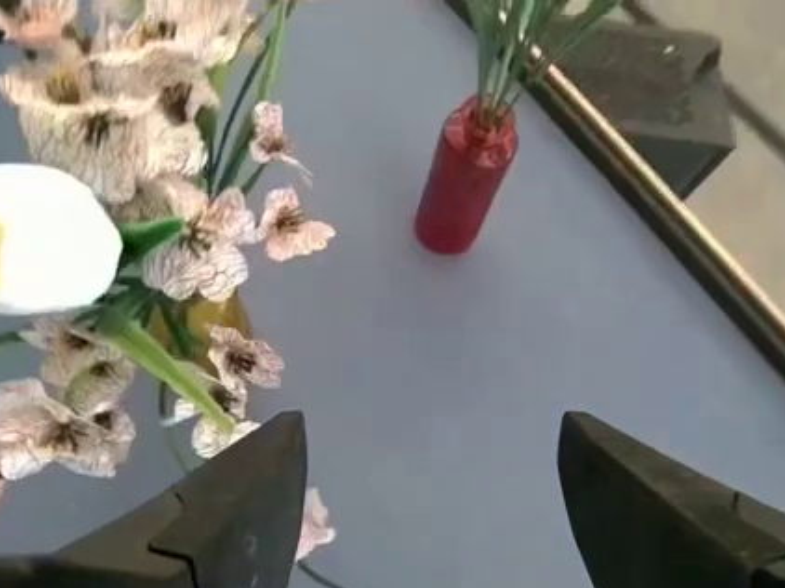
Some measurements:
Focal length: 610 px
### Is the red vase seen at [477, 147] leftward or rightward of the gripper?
right

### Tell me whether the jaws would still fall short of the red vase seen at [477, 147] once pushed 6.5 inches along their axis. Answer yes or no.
yes

